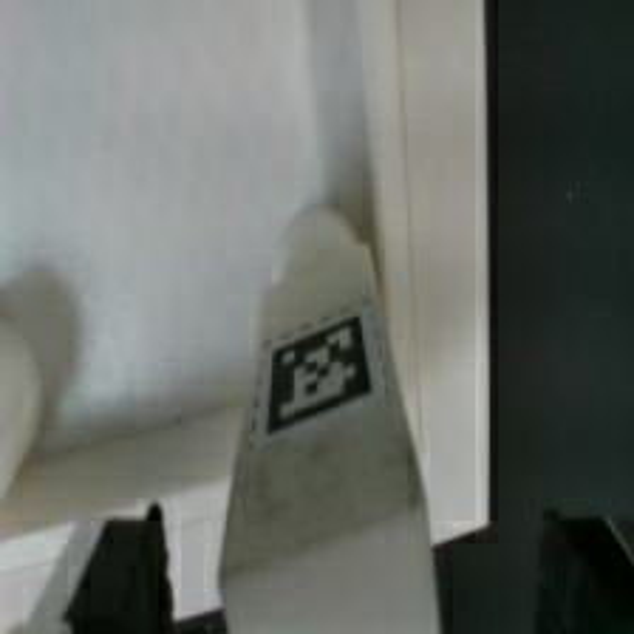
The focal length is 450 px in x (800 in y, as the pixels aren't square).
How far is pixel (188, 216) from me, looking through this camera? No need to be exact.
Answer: approx. 6 in
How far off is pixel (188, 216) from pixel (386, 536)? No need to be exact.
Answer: approx. 4 in
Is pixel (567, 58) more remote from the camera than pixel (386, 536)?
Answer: yes
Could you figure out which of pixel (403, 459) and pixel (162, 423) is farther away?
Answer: pixel (162, 423)
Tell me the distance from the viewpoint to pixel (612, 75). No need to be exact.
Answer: approx. 6 in
